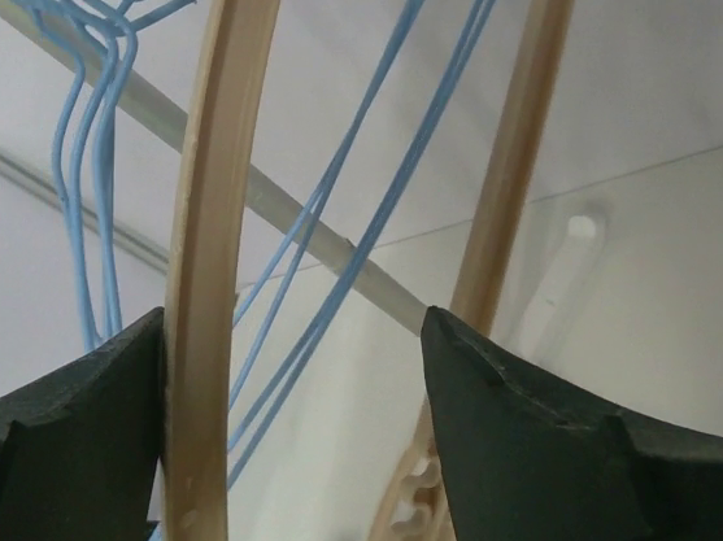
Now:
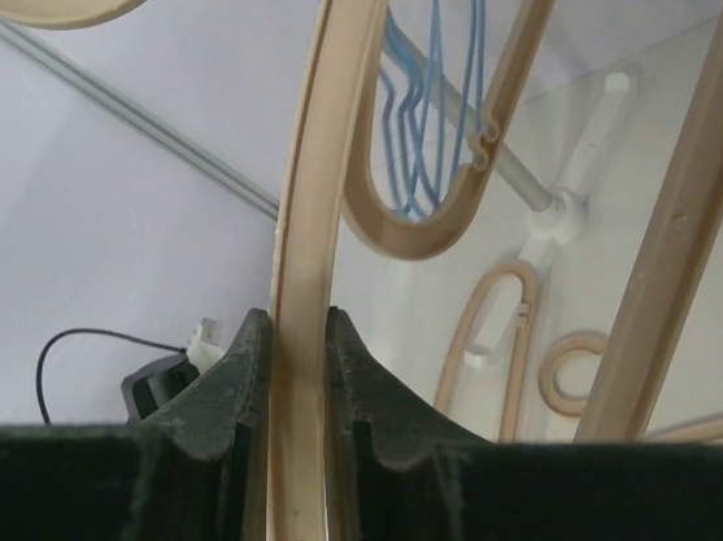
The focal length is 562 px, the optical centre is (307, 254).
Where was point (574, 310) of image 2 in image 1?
hidden
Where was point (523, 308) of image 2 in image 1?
hidden
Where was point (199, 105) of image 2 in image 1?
[131, 195]
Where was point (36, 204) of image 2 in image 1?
out of view
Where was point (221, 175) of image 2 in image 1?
[160, 262]
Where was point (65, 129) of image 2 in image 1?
out of view
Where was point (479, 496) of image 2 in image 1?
on the gripper
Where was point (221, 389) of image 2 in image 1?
on the gripper
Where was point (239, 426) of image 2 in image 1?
on the gripper
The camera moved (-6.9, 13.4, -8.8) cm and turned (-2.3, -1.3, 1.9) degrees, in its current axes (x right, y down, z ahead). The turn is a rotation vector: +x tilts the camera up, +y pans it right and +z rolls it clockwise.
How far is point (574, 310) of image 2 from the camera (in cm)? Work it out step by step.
In image 1: hidden, so can't triangulate
Depth by eye ≈ 54.7 cm
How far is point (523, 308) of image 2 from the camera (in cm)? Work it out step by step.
In image 1: hidden, so can't triangulate
Depth by eye ≈ 57.5 cm
